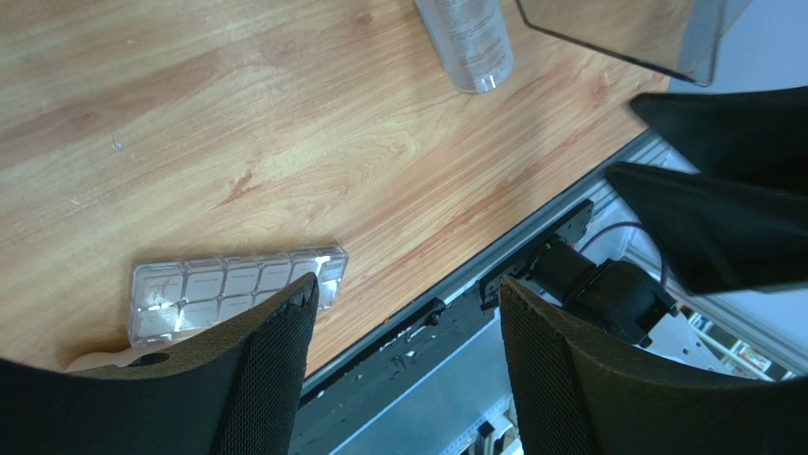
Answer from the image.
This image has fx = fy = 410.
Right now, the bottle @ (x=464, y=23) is 14.6 centimeters from the gripper tips.
